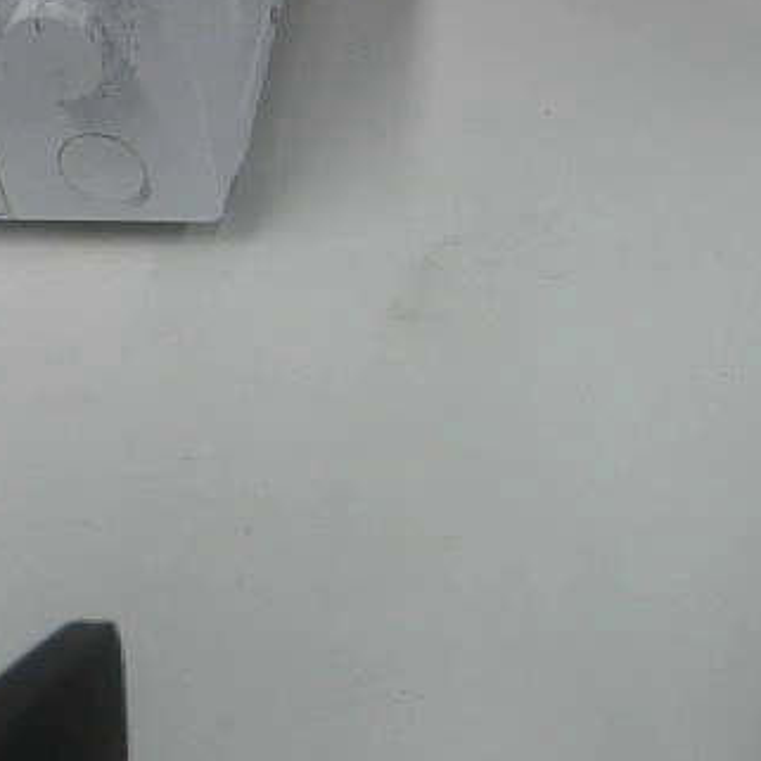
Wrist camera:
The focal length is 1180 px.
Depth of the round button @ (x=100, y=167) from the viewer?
49.7 centimetres
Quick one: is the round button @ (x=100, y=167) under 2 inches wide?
Yes
